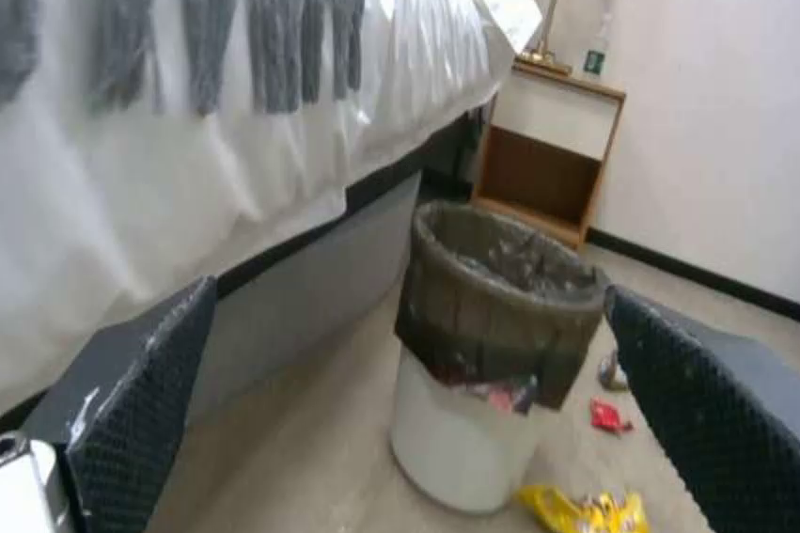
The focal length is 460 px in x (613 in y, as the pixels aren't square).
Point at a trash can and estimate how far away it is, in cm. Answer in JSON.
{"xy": [499, 313], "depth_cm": 49.2}
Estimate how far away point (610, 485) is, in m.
0.71
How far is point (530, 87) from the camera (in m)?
1.41
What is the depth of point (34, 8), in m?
0.21
